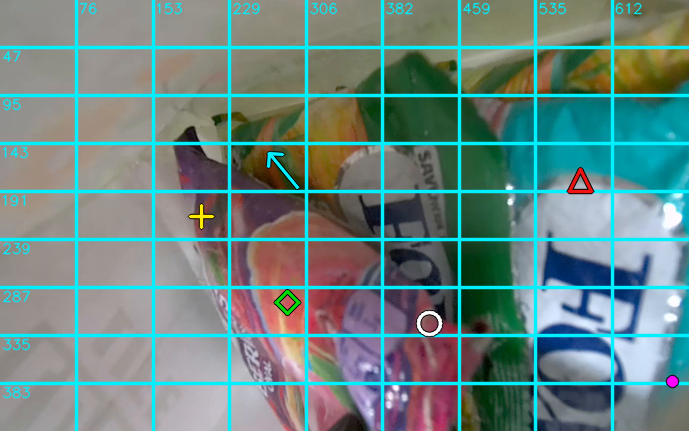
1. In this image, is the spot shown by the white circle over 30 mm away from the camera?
yep
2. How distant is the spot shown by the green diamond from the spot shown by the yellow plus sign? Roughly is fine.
53 mm
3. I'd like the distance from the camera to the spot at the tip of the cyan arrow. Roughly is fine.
126 mm
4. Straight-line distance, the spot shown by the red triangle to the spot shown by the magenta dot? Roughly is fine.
48 mm
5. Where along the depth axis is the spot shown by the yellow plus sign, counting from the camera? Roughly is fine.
125 mm
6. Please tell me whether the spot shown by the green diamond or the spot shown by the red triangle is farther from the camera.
the spot shown by the green diamond
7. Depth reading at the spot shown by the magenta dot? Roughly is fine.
71 mm
